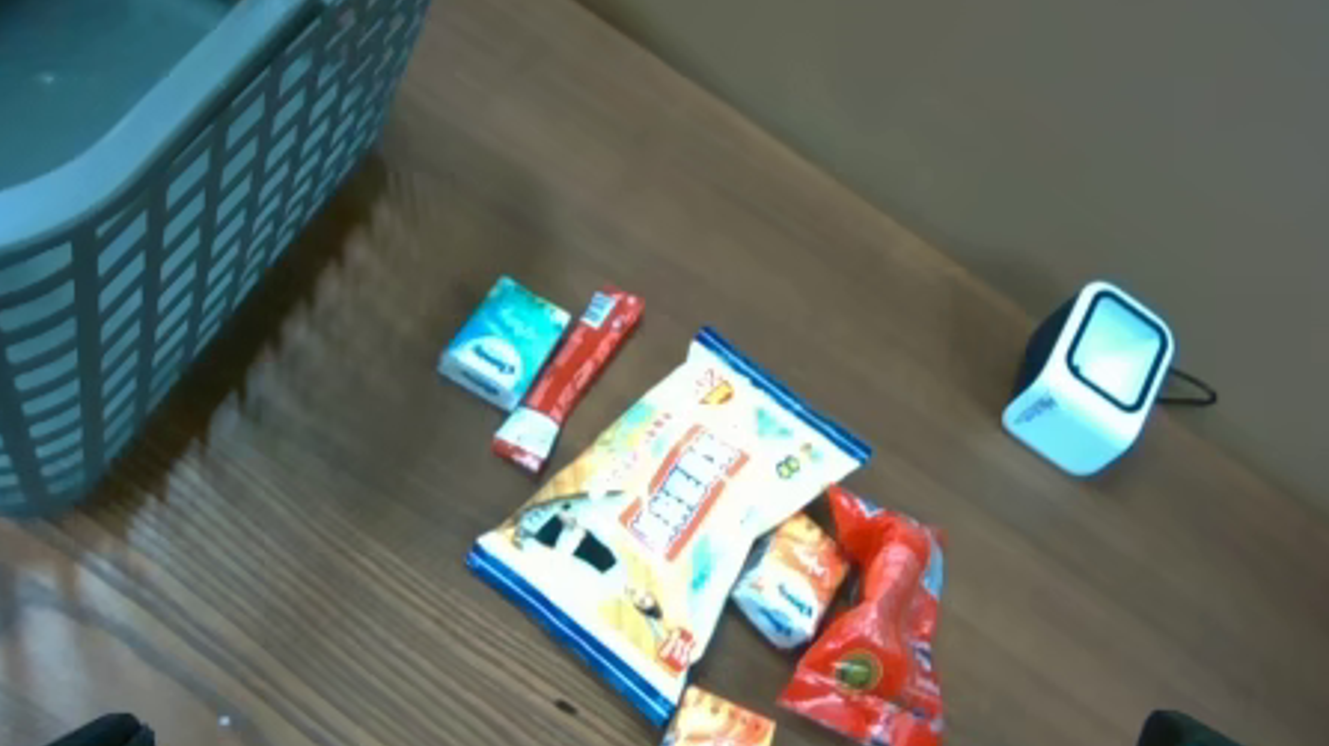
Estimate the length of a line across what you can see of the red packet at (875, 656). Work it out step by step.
True size: about 13.0 cm
Endpoints: (856, 739), (908, 519)
Size in pixels = sqrt((908 - 856)^2 + (739 - 519)^2) = 226 px
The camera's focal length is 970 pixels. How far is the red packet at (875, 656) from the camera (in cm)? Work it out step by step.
Distance = focal length * true size / size in pixels = 970 * 13.0 / 226 = 55.8 cm
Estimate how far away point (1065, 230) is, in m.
0.778
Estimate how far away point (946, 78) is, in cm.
73.4
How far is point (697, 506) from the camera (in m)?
0.558
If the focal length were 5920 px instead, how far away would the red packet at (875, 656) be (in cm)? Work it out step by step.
Distance = focal length * true size / size in pixels = 5920 * 13.0 / 226 = 340.5 cm
